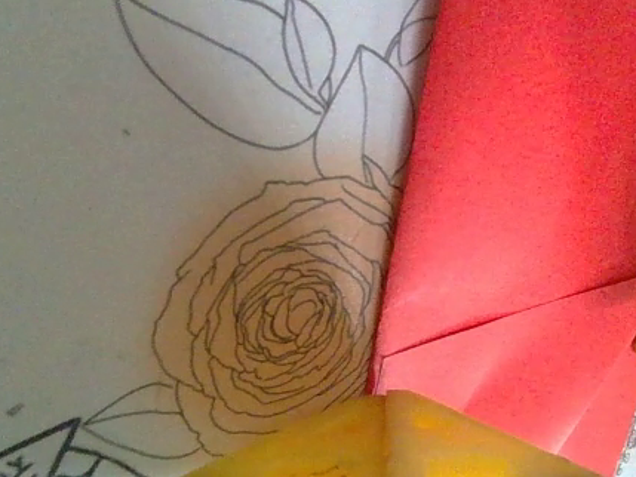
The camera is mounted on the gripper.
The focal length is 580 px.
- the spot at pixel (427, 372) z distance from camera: 0.097 m
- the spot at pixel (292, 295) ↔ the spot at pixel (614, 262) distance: 0.075 m
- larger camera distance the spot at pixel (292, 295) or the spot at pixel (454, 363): the spot at pixel (454, 363)
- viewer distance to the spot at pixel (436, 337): 0.094 m
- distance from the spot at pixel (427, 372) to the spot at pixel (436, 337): 0.007 m
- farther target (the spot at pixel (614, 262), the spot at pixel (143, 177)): the spot at pixel (614, 262)
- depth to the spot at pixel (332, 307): 0.081 m
